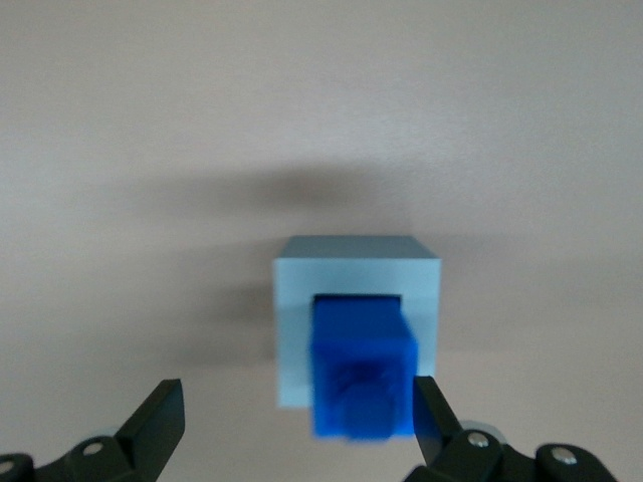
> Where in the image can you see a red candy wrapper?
no red candy wrapper in this image
